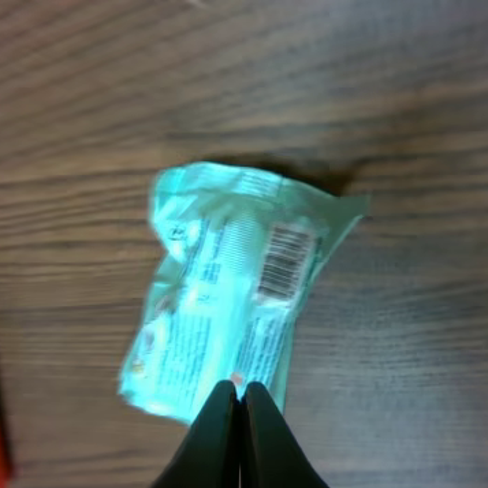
### Please state where the barcode is relative to the camera as three numbers (x, y, z) in millimeters, using axes x right, y down, z forward.
(17, -1, 142)

### so where's the toilet tissue wipes packet relative to the camera? x, y, z please, in millimeters, axes x right, y down, z forward.
(5, -4, 143)

